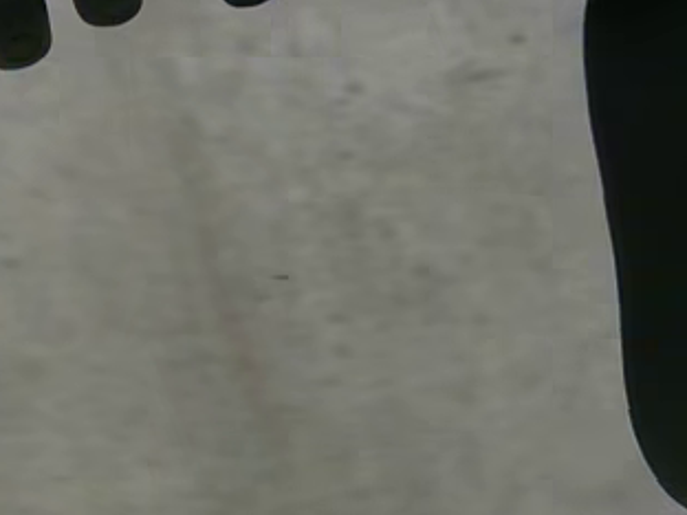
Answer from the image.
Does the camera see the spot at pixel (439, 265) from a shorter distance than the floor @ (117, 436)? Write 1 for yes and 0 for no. 0
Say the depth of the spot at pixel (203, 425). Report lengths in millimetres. Roughly 672 mm from the viewpoint.
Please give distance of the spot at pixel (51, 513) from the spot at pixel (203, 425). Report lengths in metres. 0.133 m or so.
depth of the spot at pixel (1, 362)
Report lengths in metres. About 0.628 m from the camera.
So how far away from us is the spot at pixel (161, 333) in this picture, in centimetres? That's 67.5 cm.
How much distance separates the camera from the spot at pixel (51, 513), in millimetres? I'd estimate 620 mm.
